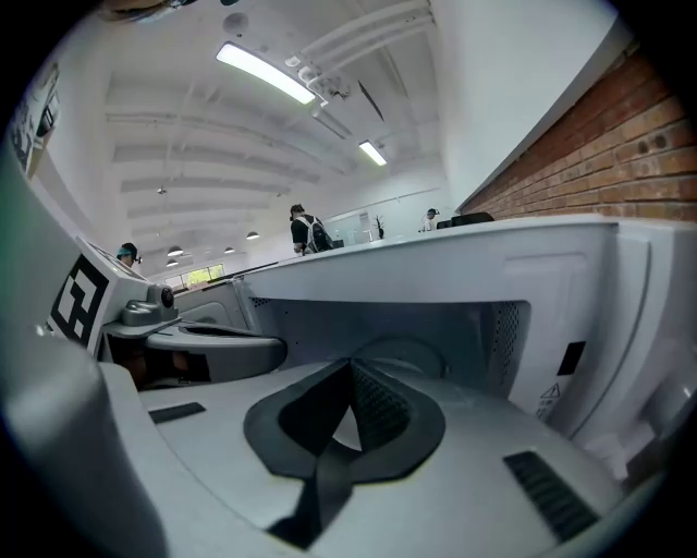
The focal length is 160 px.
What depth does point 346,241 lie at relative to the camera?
5126 millimetres

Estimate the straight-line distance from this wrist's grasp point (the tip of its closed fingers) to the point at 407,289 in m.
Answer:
0.064

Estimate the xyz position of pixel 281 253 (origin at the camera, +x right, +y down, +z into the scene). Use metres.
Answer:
(-2.163, -0.739, 4.875)

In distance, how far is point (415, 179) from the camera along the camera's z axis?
3.859m

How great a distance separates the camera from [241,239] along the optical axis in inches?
192.04

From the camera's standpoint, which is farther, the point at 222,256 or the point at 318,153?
the point at 222,256

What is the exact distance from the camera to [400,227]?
4367 mm

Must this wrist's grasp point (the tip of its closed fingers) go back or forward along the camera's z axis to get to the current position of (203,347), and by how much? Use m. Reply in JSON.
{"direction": "back", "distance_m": 0.029}

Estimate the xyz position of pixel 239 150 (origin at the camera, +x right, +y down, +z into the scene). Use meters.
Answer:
(-2.252, -2.542, 2.444)

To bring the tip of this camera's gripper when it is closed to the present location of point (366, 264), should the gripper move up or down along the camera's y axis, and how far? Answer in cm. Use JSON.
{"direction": "up", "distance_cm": 6.0}

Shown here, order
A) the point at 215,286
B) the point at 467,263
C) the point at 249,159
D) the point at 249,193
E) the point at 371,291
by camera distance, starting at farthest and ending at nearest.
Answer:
the point at 249,193 → the point at 249,159 → the point at 215,286 → the point at 371,291 → the point at 467,263

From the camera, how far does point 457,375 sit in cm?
20.2

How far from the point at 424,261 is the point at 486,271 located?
29 mm

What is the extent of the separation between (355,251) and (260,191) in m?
5.176

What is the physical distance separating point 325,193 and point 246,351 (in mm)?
5544

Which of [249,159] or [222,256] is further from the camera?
[222,256]

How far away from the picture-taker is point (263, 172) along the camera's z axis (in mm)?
3457

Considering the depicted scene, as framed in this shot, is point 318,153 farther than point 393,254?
Yes

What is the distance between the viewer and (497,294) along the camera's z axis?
0.060 metres

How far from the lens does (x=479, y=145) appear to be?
1028mm

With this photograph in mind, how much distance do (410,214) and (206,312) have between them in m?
4.722

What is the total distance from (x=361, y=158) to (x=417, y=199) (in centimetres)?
190.1

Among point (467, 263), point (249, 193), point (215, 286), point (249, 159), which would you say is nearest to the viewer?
point (467, 263)

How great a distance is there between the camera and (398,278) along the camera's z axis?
0.085 m

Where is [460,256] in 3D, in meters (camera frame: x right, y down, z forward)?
(0.049, -0.009, 0.065)

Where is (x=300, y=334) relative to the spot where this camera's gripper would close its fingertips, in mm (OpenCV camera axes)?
(-92, 58, 197)

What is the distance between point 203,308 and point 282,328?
0.133 metres
